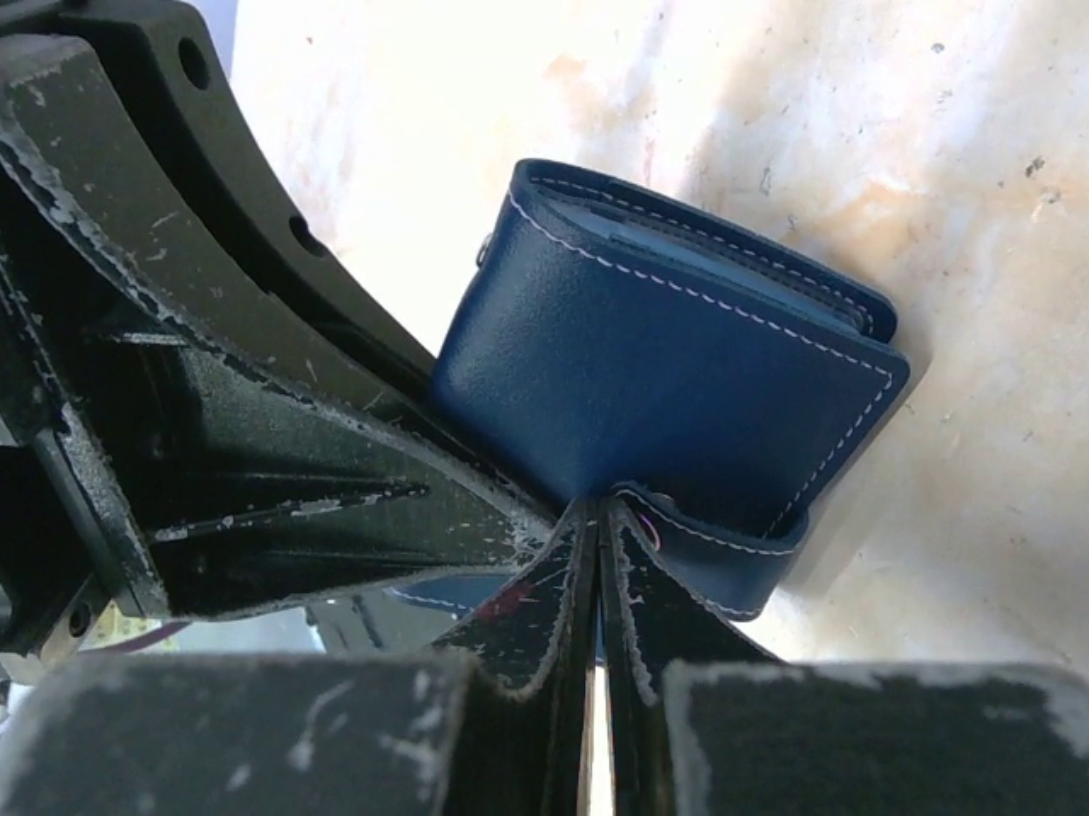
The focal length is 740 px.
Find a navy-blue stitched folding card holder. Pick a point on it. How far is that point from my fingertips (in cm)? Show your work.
Where the fingertips would meet: pixel (603, 514), depth ≈ 14.9 cm
Navy-blue stitched folding card holder: pixel (669, 369), depth ≈ 12.6 cm
Ahead = object depth - fingertip depth = 12.6 - 14.9 = -2.3 cm
Right of the fingertips ≈ 1.2 cm
Down from the fingertips ≈ -2.8 cm
Straight-line distance = √(ahead² + right² + down²) = √((-2.3)² + 1.2² + (-2.8)²) = 3.8 cm
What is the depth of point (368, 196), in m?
0.328
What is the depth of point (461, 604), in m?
0.162
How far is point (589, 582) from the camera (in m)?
0.101
